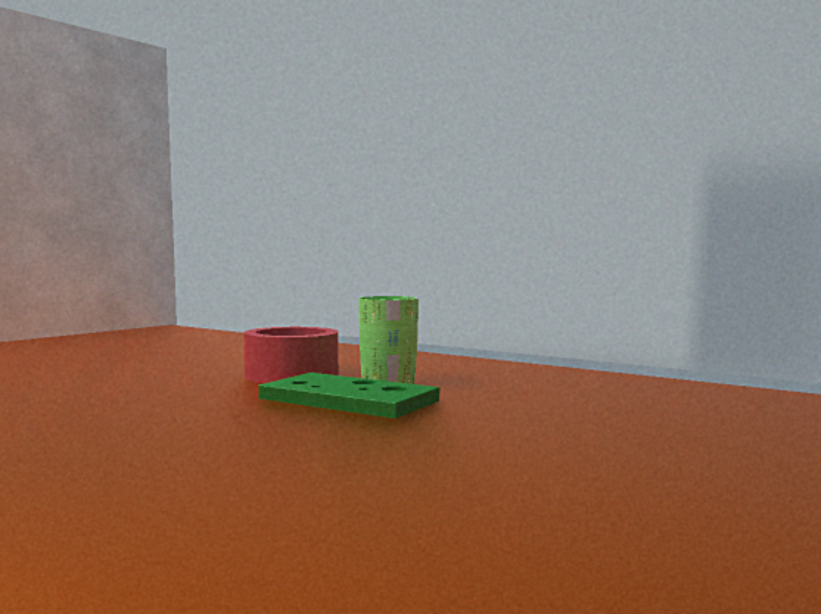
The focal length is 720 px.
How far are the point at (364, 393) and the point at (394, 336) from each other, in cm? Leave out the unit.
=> 10
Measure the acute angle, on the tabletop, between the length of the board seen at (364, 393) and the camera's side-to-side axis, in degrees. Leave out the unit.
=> 29
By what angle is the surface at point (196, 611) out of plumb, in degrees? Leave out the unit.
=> 90
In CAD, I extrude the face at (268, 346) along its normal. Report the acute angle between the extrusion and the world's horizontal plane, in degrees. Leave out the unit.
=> 0
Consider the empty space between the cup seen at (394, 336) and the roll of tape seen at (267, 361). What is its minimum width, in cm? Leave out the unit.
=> 3
